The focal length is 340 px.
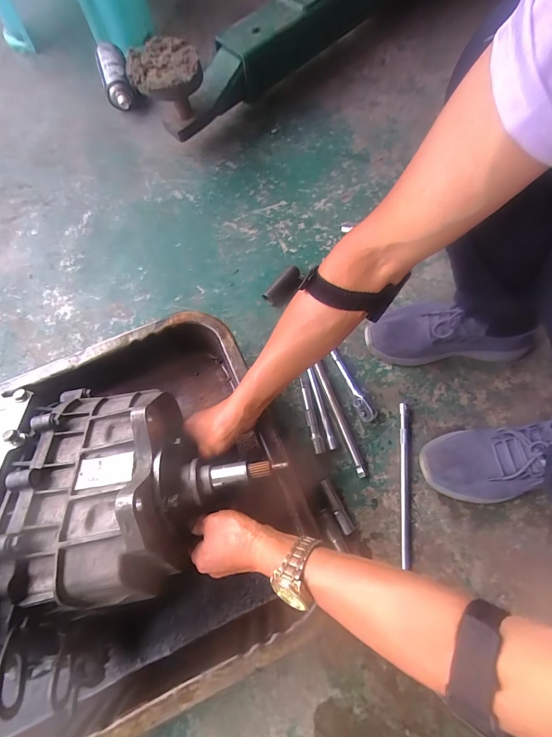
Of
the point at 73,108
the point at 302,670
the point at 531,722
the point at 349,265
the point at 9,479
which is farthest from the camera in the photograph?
the point at 73,108

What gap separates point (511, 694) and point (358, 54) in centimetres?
110.2

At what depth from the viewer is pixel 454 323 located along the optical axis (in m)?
0.503

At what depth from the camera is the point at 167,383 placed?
1.907 feet

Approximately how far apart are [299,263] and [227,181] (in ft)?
0.828

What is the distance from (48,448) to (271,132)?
0.754m

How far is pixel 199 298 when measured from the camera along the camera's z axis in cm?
62.8

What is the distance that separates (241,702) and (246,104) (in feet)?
3.387

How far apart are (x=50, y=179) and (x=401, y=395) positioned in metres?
0.803

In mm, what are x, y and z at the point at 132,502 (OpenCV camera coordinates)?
(-133, 124, 316)

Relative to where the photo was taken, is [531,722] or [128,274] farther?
[128,274]

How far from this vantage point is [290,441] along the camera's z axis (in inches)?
21.34

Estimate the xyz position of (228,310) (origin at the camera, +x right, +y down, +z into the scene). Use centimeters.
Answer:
(-8.5, -10.4, 61.8)

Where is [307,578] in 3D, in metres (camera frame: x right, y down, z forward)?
(0.027, 0.181, 0.296)

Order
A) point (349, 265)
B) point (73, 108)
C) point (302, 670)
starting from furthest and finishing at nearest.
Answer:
point (73, 108) → point (302, 670) → point (349, 265)

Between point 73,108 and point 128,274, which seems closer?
point 128,274

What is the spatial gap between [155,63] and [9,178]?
1.268ft

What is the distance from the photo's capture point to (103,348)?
48.4 cm

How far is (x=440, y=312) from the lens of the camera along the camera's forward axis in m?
0.536

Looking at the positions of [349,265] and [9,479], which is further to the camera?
[9,479]

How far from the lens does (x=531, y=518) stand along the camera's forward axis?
19.75 inches

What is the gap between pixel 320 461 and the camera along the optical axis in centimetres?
53.2

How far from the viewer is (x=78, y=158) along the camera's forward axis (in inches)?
27.30
